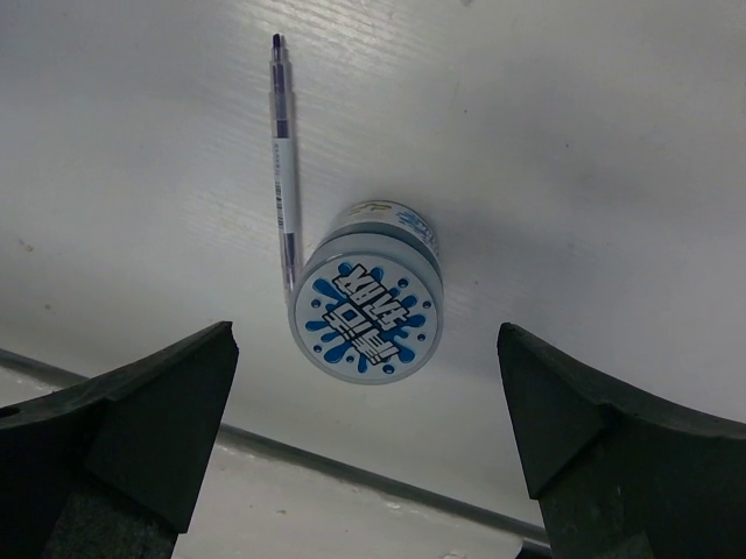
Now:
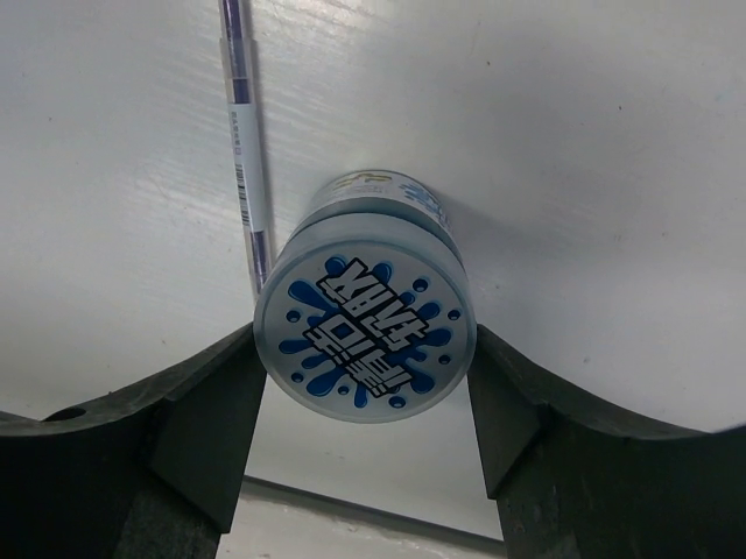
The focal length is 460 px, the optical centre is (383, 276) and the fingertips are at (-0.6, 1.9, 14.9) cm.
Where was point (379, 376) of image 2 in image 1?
[375, 349]
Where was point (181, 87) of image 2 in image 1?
[238, 125]
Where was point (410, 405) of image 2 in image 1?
[398, 372]
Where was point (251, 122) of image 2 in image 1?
[288, 152]
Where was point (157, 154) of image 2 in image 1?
[216, 172]
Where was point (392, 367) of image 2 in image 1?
[384, 342]
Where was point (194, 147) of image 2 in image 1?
[244, 168]
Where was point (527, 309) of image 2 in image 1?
[500, 302]
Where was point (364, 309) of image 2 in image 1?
[364, 300]
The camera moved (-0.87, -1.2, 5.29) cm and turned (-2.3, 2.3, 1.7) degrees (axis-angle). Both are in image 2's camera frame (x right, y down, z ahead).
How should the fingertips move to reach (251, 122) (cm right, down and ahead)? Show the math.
Same point in image 1: (288, 152)
Lens distortion: small, but the shift is too small to rely on once the turn is undone
Depth by eye: about 16.9 cm
Right of the camera = (x - centre x) * depth / focal length = (251 - 383) * 16.9 / 460 = -4.8 cm
Down from the camera = (y - centre y) * depth / focal length = (122 - 276) * 16.9 / 460 = -5.7 cm
From the fingertips = (right, down, depth) - fingertips = (-4.8, -5.7, 16.9) - (-0.6, 1.9, 14.9) = (-4.2, -7.6, 2.0) cm
Between the fingers? no
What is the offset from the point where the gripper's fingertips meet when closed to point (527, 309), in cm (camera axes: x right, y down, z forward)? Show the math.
Same point in image 1: (500, 302)
Lens distortion: small
Without the rotation = (500, 302) rotated by (2.3, -2.3, -1.7) degrees = (481, 280)
Shift in x = 481 - 527 = -46 px
Pixels from centre = 481 - 383 = 98 px
Depth = (focal length * move right - pixels from centre * move ahead) / shift = (460 * (-0.87) - 98 * 5.29) / (-46) = (-400.2 - 518.42) / (-46) = -918.62 / (-46) = 20.0 cm
Right of the camera = (x - centre x) * depth / focal length = (527 - 383) * 20.0 / 460 = 6.3 cm
Down from the camera = (y - centre y) * depth / focal length = (309 - 276) * 20.0 / 460 = 1.4 cm
From the fingertips = (right, down, depth) - fingertips = (6.3, 1.4, 20.0) - (-0.6, 1.9, 14.9) = (6.9, -0.5, 5.1) cm
Between the fingers? no
